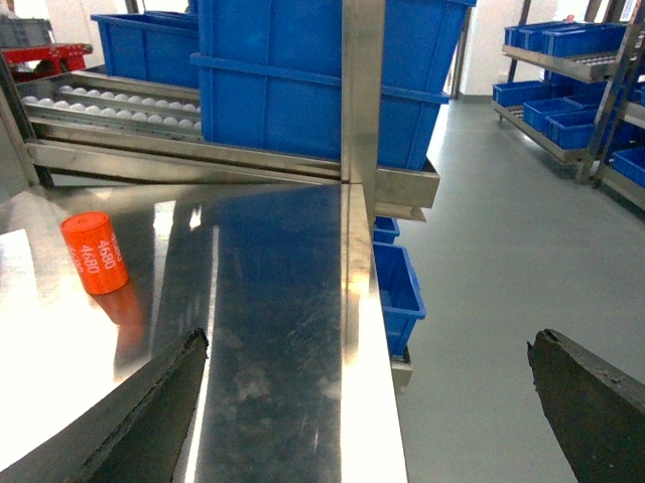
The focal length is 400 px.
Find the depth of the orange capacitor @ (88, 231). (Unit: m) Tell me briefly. The orange capacitor @ (88, 231) is at a depth of 0.423 m.
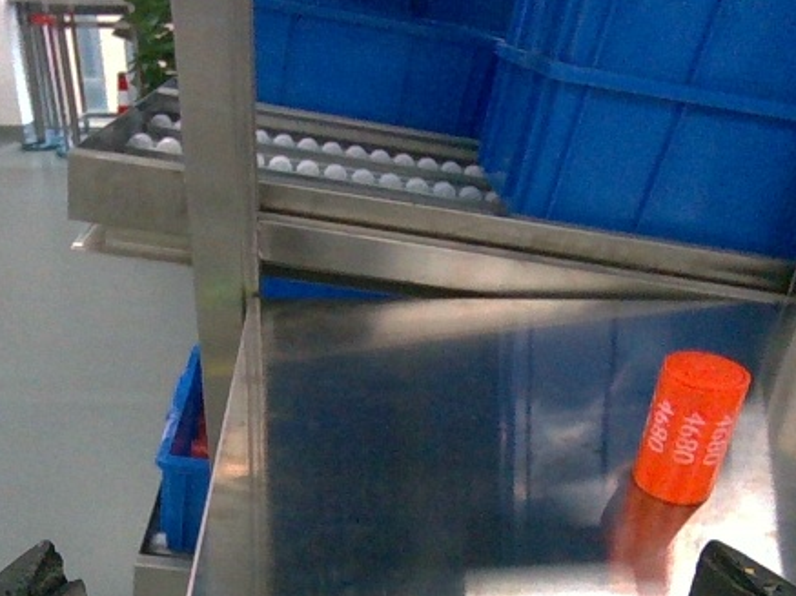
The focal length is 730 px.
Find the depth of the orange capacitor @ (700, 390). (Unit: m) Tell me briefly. The orange capacitor @ (700, 390) is at a depth of 0.416 m.
